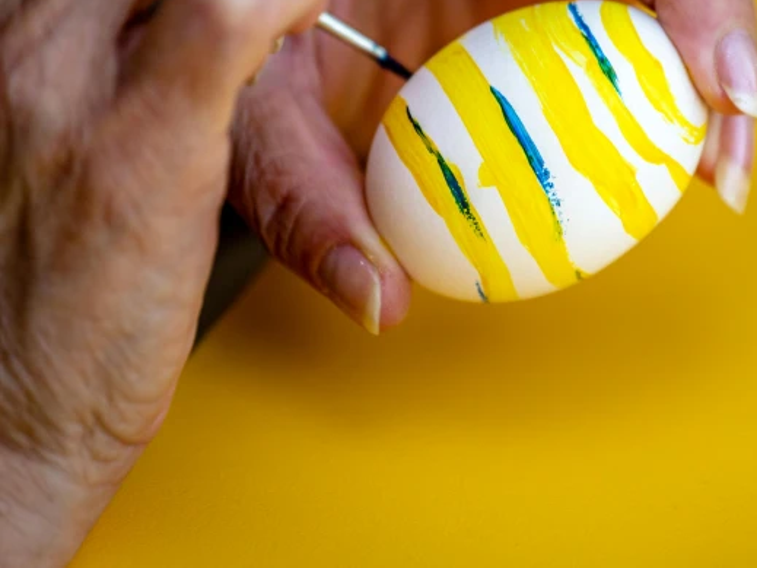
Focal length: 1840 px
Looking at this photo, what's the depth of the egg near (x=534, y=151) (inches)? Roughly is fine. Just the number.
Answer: 10
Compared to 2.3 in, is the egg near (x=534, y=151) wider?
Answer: No
